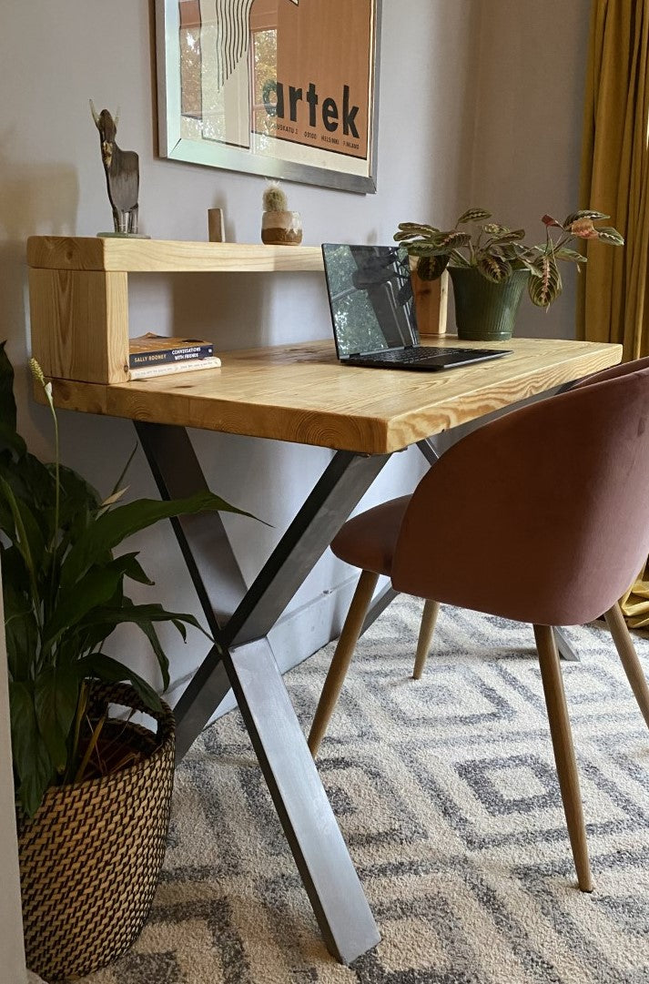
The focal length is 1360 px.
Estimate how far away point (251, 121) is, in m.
2.430
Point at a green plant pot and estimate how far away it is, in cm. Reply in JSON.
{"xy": [486, 304], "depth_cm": 271.6}
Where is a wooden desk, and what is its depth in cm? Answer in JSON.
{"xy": [213, 565], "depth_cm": 211.8}
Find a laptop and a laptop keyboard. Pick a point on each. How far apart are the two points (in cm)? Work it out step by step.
Laptop: pixel (381, 312), depth: about 247.3 cm
Laptop keyboard: pixel (412, 354), depth: about 239.5 cm
Offset in the image plane: about 9.9 cm
Depth offset = 247.3 - 239.5 = 7.8 cm
Total distance = sqrt(offset in the image plane^2 + depth offset^2) = sqrt(9.9^2 + 7.8^2) = 12.6 cm
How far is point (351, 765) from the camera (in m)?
2.441
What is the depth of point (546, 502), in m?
2.028
